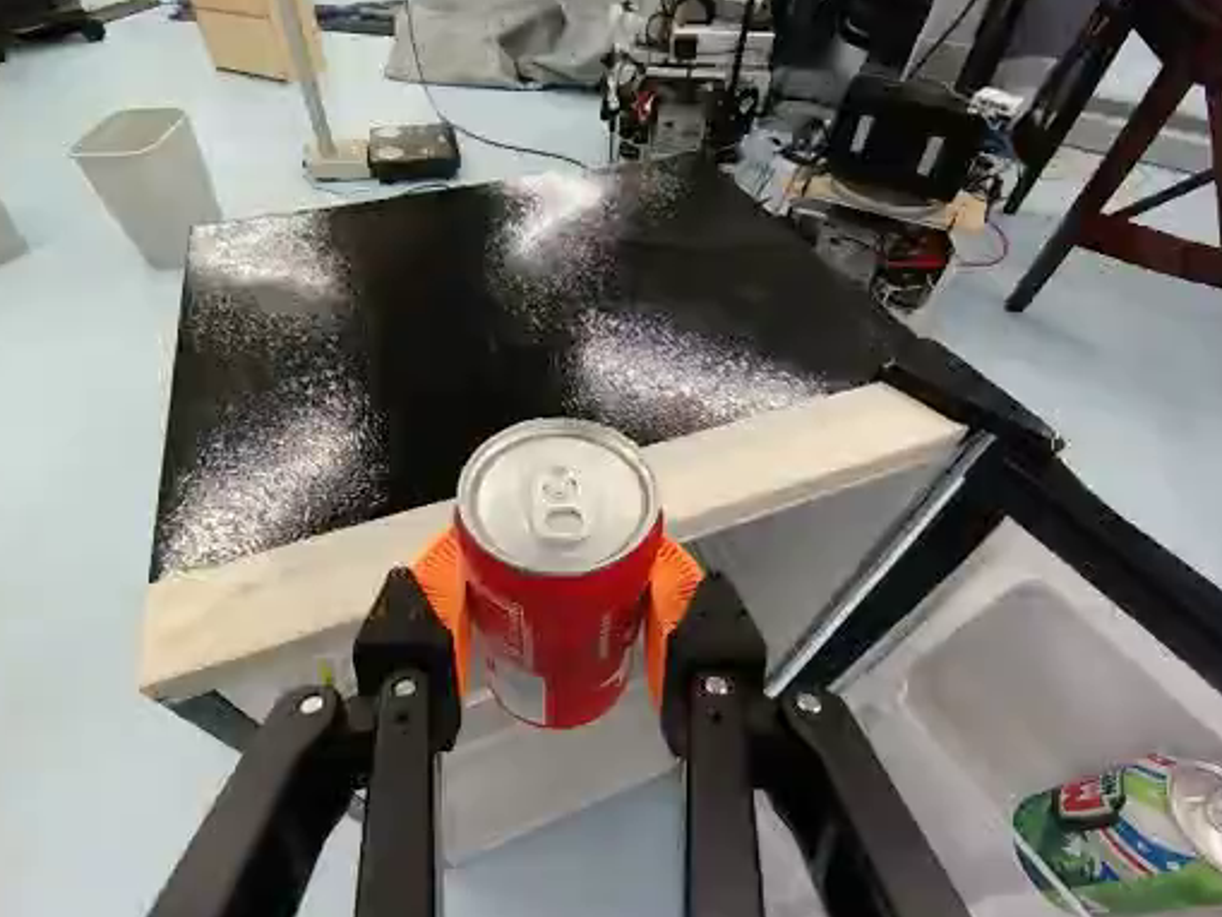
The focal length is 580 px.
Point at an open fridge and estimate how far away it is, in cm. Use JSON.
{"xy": [471, 320], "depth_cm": 39.5}
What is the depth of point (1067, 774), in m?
0.341
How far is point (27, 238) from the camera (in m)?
1.964
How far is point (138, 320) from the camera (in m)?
1.666
